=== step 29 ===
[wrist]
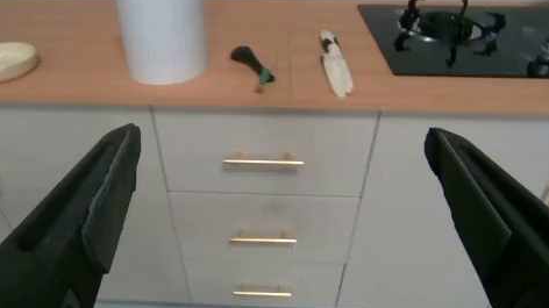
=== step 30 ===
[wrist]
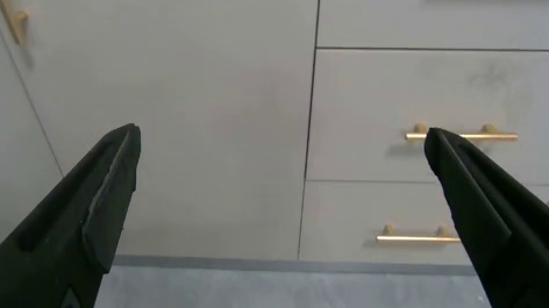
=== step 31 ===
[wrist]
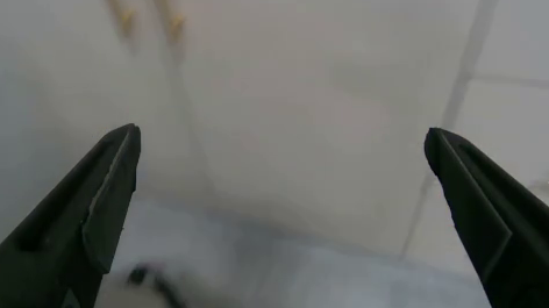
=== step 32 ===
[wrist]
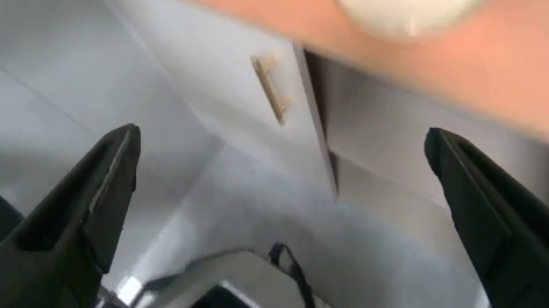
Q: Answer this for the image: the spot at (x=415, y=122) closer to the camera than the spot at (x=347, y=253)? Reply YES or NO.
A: YES
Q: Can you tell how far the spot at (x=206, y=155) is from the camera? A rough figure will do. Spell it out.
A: one thousand one hundred twenty-nine millimetres
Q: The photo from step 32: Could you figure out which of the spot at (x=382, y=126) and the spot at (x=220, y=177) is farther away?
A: the spot at (x=220, y=177)
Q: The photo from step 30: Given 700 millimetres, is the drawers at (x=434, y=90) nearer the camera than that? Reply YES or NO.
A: YES
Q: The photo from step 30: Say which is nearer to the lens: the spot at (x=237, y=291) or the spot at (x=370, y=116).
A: the spot at (x=370, y=116)
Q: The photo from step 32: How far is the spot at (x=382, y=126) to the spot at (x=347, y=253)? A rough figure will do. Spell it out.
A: four hundred forty-seven millimetres
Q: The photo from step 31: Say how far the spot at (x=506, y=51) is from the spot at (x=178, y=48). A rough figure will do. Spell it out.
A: three hundred ninety-three millimetres
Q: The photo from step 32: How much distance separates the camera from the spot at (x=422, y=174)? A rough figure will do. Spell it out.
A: six hundred sixty millimetres
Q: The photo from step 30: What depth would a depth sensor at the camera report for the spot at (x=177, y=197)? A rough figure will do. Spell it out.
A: six hundred nine millimetres
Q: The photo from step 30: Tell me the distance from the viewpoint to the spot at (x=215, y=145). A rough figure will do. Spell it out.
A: five hundred forty millimetres
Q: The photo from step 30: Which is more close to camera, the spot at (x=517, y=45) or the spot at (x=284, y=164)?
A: the spot at (x=517, y=45)
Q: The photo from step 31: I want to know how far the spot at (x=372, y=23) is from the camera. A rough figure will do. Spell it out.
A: four hundred four millimetres
